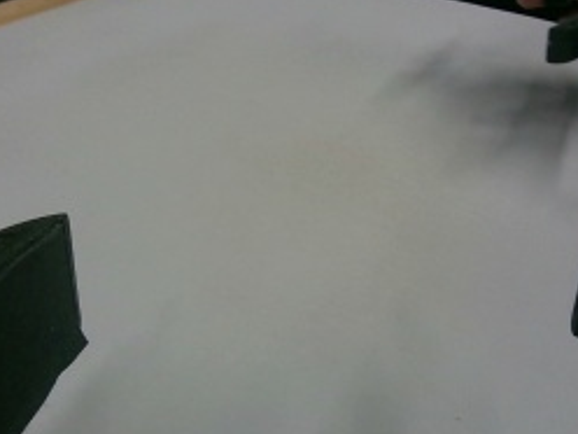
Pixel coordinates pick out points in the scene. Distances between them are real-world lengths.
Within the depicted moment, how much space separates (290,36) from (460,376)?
34.5cm

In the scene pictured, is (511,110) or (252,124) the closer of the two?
(252,124)

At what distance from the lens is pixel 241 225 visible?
267 millimetres

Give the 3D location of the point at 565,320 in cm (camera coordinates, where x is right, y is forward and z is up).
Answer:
(12.8, 23.6, -4.8)

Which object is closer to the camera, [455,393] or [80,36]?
[455,393]

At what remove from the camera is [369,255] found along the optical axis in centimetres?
25.8

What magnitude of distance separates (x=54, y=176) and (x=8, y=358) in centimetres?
23.7

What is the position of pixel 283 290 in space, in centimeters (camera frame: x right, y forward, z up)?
(-0.3, 23.5, -3.4)

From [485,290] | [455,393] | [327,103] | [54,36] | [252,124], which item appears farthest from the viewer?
[54,36]

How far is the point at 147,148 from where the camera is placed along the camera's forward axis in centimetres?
31.1

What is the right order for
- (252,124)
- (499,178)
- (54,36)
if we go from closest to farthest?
(499,178) → (252,124) → (54,36)

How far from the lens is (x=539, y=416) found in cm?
19.9

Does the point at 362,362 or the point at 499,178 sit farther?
the point at 499,178

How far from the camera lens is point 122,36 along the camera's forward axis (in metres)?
0.433

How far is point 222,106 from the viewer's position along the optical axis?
35.7cm

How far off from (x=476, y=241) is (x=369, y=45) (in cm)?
24.8

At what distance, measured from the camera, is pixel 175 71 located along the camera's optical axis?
0.392m

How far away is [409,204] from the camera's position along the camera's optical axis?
0.291 metres

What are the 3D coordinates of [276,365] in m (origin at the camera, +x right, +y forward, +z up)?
(-0.005, 0.206, -0.060)

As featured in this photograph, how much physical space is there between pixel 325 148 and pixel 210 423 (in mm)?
193

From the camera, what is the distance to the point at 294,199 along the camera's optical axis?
28.6 centimetres

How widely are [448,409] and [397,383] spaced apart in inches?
0.83

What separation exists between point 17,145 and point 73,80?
87 mm
